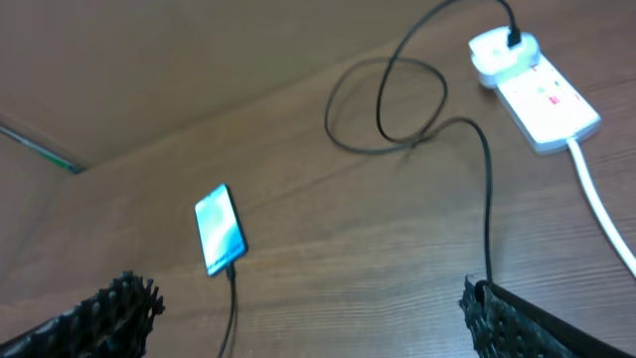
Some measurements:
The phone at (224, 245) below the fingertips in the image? No.
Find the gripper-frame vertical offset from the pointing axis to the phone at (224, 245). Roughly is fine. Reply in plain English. Go 9 inches down.
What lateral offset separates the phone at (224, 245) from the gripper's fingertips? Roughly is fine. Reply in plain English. That's 6 inches left.
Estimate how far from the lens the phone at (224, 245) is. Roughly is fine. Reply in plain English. I'd say 20 inches.
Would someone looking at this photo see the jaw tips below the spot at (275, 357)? No.
